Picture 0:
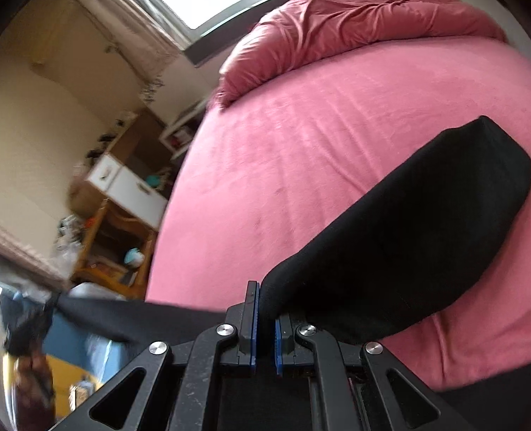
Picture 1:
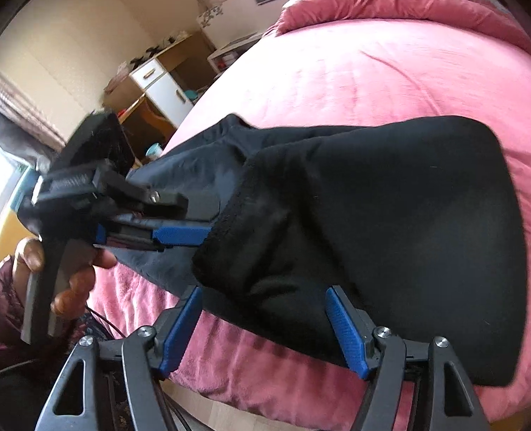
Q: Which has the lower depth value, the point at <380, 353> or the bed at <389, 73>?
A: The point at <380, 353>
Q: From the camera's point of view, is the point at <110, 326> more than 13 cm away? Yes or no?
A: Yes
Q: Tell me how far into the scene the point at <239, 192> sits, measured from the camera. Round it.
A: Around 17 cm
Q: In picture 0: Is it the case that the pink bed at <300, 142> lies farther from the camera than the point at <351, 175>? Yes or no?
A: Yes
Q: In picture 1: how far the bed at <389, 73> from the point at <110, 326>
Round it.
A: Around 55 cm
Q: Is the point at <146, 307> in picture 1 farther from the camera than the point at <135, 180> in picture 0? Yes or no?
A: No
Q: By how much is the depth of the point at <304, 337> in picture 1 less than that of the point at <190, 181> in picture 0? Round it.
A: 50 cm
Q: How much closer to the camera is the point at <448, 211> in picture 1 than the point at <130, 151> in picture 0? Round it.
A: 145 cm
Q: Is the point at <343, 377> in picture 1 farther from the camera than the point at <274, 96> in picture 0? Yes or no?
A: No
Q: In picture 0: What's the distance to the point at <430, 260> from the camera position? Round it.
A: Around 14 cm
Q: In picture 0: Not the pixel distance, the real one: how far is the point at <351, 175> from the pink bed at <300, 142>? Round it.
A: Around 16 cm
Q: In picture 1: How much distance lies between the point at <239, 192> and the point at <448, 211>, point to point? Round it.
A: Around 16 cm
